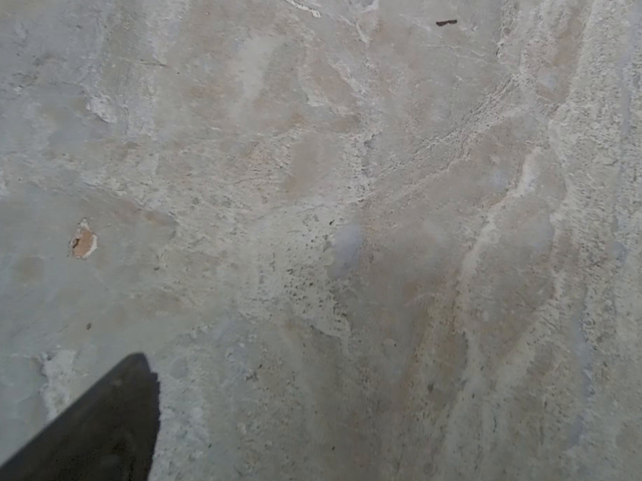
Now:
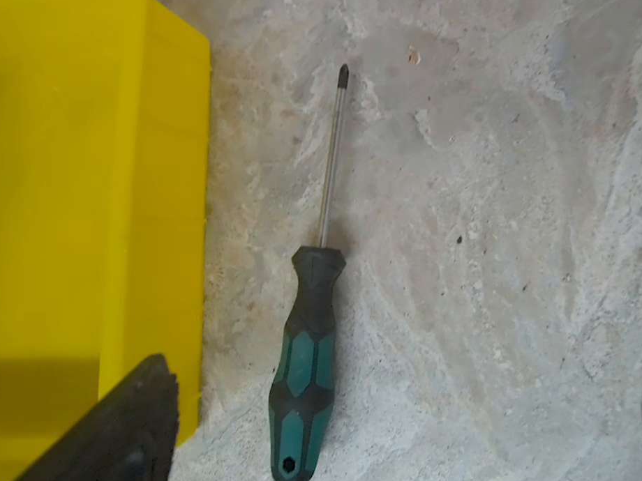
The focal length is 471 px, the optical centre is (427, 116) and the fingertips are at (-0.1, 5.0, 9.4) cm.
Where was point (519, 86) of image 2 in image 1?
[271, 306]
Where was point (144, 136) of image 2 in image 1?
out of view
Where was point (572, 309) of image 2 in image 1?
out of view
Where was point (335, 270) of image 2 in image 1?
out of view
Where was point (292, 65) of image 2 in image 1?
out of view
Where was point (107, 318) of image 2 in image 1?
out of view
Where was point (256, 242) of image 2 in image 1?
out of view
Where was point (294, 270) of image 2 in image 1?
out of view
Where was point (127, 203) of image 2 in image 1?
out of view
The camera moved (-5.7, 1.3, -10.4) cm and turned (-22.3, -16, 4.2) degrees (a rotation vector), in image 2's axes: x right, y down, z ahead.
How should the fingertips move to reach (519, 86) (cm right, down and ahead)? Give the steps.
Same point in image 1: (271, 306)
Lens distortion: small
With the camera's turn undone = (271, 306) rotated by (22.3, 16, -4.2) degrees = (421, 113)
Parallax in x = 421 - 519 = -98 px
Pixels from centre = 421 - 427 = -6 px
Depth = (focal length * move right - pixels from centre * move ahead) / parallax = (471 * (-5.7) - (-6) * (-10.4)) / (-98) = (-2684.7 - 62.4) / (-98) = -2747.1 / (-98) = 28.0 cm
Right of the camera = (x - centre x) * depth / focal length = (519 - 427) * 28.0 / 471 = 5.5 cm
Down from the camera = (y - centre y) * depth / focal length = (86 - 116) * 28.0 / 471 = -1.8 cm
From the fingertips = (right, down, depth) - fingertips = (5.5, -1.8, 28.0) - (-0.1, 5.0, 9.4) = (5.6, -6.8, 18.6) cm
Between the fingers? no
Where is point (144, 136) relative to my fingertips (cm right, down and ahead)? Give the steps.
Same point in image 1: out of view, so can't triangulate
Estimated depth: about 23.0 cm
Right of the camera = (x - centre x) * depth / focal length = (144 - 427) * 23.0 / 471 = -13.8 cm
Down from the camera = (y - centre y) * depth / focal length = (136 - 116) * 23.0 / 471 = 1.0 cm
From the fingertips = (right, down, depth) - fingertips = (-13.8, 1.0, 23.0) - (-0.1, 5.0, 9.4) = (-13.7, -4.0, 13.6) cm
Between the fingers? no
